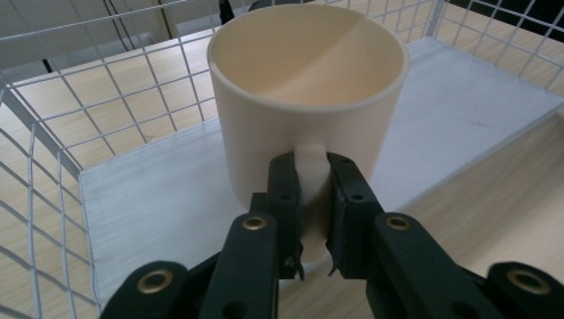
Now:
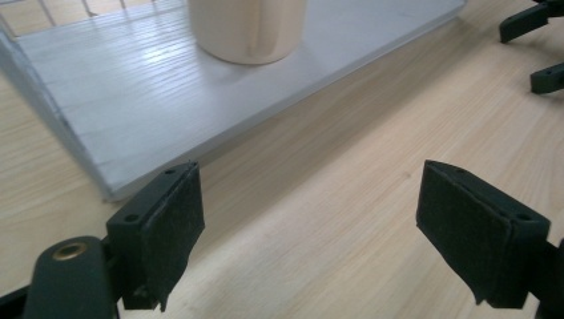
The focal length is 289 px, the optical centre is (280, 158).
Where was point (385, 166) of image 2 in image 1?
out of view
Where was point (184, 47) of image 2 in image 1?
[222, 177]
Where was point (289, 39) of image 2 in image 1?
hidden
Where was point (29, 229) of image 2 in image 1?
out of view
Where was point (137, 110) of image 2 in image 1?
hidden
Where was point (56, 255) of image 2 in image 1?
on the gripper
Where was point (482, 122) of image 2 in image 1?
out of view
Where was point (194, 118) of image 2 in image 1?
hidden
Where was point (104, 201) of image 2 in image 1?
out of view
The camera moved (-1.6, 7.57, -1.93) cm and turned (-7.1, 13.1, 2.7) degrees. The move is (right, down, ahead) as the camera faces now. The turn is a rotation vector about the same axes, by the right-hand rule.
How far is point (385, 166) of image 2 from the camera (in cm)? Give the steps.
Same point in image 1: out of view, so can't triangulate
Estimated depth: about 19.0 cm
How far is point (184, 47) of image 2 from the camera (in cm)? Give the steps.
Same point in image 1: (222, 177)
Lens distortion: small
With the camera's turn undone = (222, 177) rotated by (7.1, -13.1, -2.7) degrees = (149, 146)
Parallax in y = 146 - 47 = 99 px
Pixels from centre = 146 - 158 = -12 px
Depth = (focal length * move down - pixels from centre * move ahead) / parallax = (289 * 7.57 - (-12) * (-1.93)) / 99 = (2187.73 - 23.16) / 99 = 2164.57 / 99 = 21.9 cm
